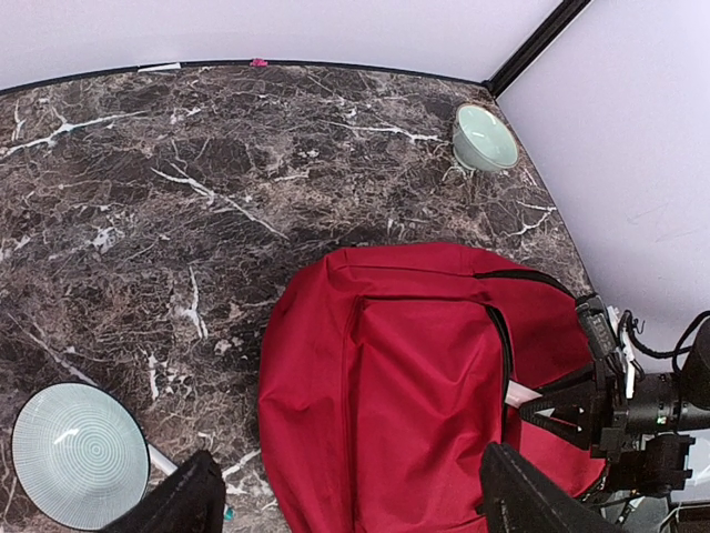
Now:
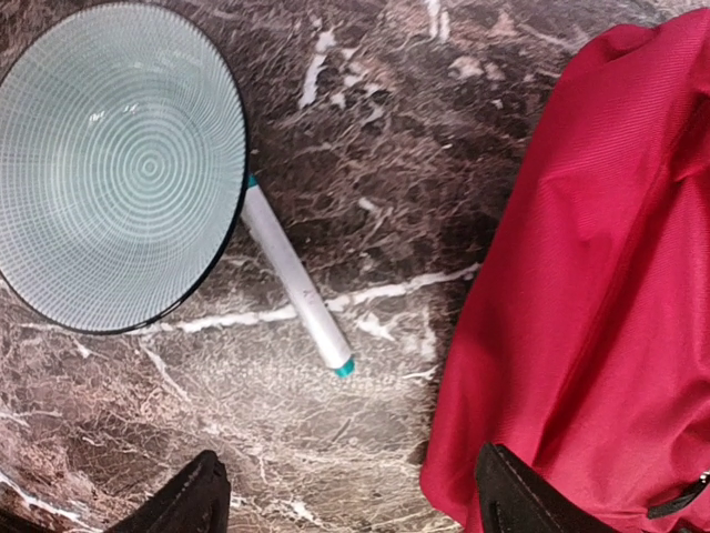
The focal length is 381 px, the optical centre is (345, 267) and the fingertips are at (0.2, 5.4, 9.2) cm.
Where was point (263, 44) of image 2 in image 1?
[124, 372]
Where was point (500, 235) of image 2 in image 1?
[259, 427]
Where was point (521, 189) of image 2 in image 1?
[259, 403]
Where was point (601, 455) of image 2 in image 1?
[390, 500]
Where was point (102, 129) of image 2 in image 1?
[66, 436]
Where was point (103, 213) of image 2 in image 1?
[81, 478]
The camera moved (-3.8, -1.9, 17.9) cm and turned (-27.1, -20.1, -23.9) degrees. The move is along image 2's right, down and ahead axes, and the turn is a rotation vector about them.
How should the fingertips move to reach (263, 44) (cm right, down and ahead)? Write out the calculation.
Same point in image 1: (124, 372)
Lens distortion: too large to triangulate
Depth ≈ 14.8 cm
Right of the camera ≈ -3.7 cm
Down from the camera ≈ -10.0 cm
Offset = (right, down, depth) − fingertips = (-3.7, -10.0, 14.8) − (0.2, 5.4, 9.2) = (-3.9, -15.4, 5.6) cm
Would closing now pinch that exact spot? no
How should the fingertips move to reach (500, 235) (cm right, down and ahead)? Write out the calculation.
Same point in image 1: (259, 427)
Lens distortion: too large to triangulate
Depth ≈ 13.2 cm
Right of the camera ≈ 5.7 cm
Down from the camera ≈ -1.2 cm
Offset = (right, down, depth) − fingertips = (5.7, -1.2, 13.2) − (0.2, 5.4, 9.2) = (5.5, -6.6, 4.0) cm
Would closing now pinch that exact spot? no
